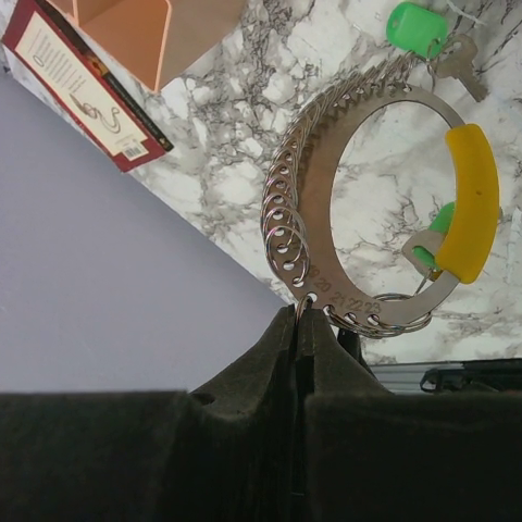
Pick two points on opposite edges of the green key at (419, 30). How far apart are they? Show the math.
True size ≈ 3.2 cm
Endpoints: (390, 19), (445, 41)
Size in pixels = √((445 - 390)² + (41 - 19)²) = 59 px
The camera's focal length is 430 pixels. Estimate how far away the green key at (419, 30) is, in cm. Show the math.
Depth = focal length · true size / size in pixels = 430 · 3.2 / 59 = 23.3 cm
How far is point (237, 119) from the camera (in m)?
0.406
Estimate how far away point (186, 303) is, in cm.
69.4
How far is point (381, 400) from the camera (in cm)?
3.4
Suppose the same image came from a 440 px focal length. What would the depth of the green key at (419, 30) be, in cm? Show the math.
Depth = focal length · true size / size in pixels = 440 · 3.2 / 59 = 23.9 cm
